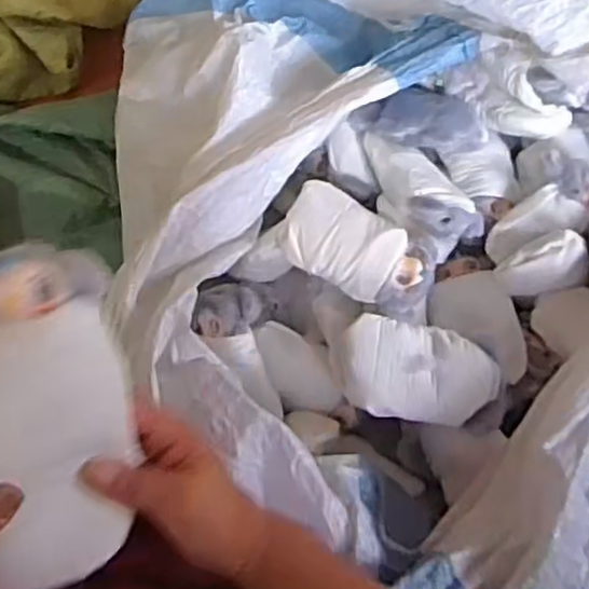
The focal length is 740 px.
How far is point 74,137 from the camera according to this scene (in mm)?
1052

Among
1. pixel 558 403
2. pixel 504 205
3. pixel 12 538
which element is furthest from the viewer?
pixel 504 205

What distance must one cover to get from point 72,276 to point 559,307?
665 mm

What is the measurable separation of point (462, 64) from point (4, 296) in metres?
0.676

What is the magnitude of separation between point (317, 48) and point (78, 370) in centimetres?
63.4

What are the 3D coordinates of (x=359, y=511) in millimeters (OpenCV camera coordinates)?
(60, 206, 799)

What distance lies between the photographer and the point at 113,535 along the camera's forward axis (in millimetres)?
455

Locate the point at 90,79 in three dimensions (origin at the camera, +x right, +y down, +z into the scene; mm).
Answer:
(-341, -357, 1170)

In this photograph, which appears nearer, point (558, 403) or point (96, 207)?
point (558, 403)

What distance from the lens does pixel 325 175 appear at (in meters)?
1.009

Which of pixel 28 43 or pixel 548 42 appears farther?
pixel 28 43

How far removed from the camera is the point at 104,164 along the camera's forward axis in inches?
41.84

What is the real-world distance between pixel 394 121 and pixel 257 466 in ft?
1.406

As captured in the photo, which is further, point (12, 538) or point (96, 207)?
point (96, 207)

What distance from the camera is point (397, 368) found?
866 millimetres

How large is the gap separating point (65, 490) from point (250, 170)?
0.498 m

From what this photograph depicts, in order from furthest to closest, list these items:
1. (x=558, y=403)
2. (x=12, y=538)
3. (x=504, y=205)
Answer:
(x=504, y=205), (x=558, y=403), (x=12, y=538)

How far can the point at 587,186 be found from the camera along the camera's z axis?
949 millimetres

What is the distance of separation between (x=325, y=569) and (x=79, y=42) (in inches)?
34.97

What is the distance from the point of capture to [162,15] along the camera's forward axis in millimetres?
973

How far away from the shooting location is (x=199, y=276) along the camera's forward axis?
870mm

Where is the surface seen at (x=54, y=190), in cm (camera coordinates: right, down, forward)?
(-34.6, -15.0, 103.3)

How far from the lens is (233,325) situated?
2.975 feet
